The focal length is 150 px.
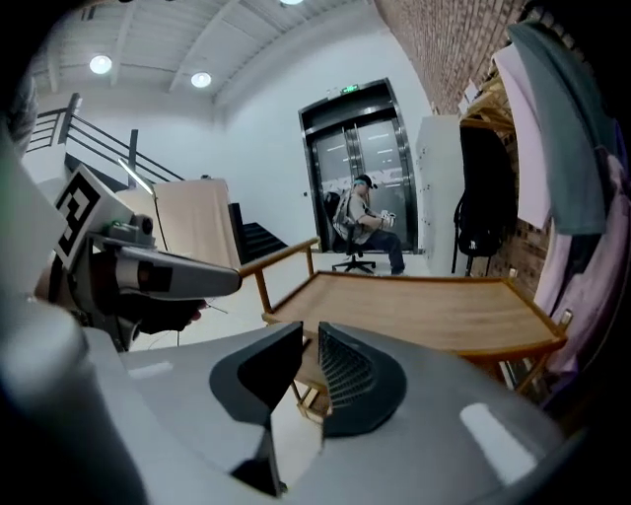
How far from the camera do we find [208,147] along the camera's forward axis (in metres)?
3.272

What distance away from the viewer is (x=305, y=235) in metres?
3.337

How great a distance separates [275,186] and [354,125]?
2.128m

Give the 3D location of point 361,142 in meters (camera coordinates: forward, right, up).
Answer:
(2.367, 0.900, 1.986)

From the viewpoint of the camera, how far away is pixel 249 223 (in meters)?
4.005

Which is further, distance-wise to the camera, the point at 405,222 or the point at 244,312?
the point at 405,222

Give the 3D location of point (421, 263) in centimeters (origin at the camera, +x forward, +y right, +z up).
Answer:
(190.5, 159.2, -22.1)

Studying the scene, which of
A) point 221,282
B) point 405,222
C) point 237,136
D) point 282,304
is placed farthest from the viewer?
point 237,136

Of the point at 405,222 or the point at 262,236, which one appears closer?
the point at 405,222

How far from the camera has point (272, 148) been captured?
3009 mm

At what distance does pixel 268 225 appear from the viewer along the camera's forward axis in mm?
3736

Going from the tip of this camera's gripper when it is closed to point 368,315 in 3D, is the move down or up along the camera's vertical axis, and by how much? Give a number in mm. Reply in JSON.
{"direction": "down", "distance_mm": 90}

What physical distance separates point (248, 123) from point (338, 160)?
2697mm

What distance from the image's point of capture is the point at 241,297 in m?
1.766

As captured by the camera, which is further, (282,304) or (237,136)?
(237,136)

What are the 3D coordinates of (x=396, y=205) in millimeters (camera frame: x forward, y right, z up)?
(2420, 1505, 777)

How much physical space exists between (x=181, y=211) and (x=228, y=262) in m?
1.162

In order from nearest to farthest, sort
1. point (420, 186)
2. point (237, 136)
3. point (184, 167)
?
point (420, 186)
point (184, 167)
point (237, 136)

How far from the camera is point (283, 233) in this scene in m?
3.604

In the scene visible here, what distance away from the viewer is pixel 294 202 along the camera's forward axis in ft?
10.502

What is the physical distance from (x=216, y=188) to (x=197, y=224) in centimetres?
69.3

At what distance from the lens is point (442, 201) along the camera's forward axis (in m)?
1.206

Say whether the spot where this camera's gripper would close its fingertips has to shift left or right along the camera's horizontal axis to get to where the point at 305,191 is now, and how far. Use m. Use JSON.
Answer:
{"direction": "left", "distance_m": 0.161}

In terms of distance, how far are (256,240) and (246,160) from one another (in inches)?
85.85

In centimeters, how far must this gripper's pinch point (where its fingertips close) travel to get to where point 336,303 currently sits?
27.4

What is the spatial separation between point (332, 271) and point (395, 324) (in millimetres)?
303

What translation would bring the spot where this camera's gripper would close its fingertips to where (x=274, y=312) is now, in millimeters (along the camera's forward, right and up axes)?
(244, -90, -106)
